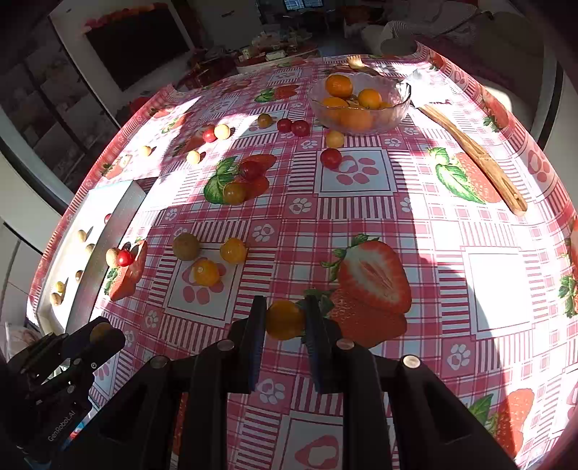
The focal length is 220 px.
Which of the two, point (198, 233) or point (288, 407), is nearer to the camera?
point (288, 407)

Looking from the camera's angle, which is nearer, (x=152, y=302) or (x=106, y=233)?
(x=152, y=302)

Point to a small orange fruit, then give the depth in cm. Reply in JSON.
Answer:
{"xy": [284, 320], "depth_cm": 10.9}

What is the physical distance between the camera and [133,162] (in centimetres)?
38.3

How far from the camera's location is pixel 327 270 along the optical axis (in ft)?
0.514

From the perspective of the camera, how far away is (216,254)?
190 mm

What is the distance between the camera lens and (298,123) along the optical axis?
23.3 cm

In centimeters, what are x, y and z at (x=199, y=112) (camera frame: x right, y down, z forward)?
(-18.8, -29.9, 40.7)

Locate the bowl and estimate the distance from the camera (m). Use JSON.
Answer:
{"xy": [394, 116], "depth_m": 0.177}

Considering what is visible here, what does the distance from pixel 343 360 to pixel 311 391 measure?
0.068 m

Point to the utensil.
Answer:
[481, 159]

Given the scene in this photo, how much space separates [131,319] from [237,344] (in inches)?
6.84

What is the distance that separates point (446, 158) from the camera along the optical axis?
0.175 metres

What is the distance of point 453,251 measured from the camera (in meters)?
0.134

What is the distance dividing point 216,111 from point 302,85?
17.6 cm

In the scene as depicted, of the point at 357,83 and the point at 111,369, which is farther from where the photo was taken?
the point at 357,83

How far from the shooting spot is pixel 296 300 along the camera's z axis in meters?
0.152

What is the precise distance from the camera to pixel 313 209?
18.7 cm

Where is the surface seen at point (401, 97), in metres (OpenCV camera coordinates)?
(0.157, -0.199, 0.215)

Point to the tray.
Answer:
[90, 275]
